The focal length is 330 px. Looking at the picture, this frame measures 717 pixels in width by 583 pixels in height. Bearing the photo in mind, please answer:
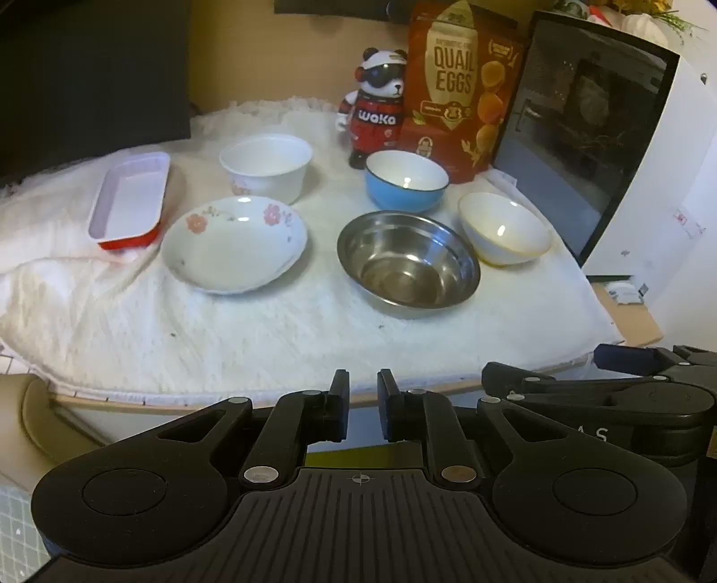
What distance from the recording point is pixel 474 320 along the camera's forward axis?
0.401m

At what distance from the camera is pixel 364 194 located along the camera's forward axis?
0.564 metres

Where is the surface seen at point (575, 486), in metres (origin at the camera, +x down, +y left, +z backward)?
(0.039, -0.043, -0.048)

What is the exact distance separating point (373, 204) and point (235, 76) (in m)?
0.390

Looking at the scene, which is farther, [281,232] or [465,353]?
[281,232]

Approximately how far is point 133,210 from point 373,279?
36.9 cm

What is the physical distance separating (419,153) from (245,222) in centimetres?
34.7

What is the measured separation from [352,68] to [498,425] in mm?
692

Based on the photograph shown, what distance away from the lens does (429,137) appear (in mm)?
561

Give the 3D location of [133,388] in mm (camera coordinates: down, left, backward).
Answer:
(97, 229, -271)

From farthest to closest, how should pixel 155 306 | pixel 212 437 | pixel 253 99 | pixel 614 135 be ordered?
pixel 253 99, pixel 614 135, pixel 155 306, pixel 212 437

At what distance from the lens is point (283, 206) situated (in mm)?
445

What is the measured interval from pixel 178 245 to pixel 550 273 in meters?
0.553

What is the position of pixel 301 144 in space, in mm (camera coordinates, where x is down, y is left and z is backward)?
(-243, 99, -509)

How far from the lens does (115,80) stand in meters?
0.359

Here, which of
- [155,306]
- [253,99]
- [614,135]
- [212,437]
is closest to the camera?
[212,437]

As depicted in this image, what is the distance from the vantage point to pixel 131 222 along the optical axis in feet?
1.287

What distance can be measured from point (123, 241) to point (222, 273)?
14.7 centimetres

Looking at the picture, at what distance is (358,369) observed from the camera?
1.102 feet

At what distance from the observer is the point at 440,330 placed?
38.4 centimetres

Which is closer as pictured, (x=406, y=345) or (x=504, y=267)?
(x=406, y=345)

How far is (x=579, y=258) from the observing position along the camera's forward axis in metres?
0.471

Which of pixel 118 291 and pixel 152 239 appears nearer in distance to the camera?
pixel 118 291
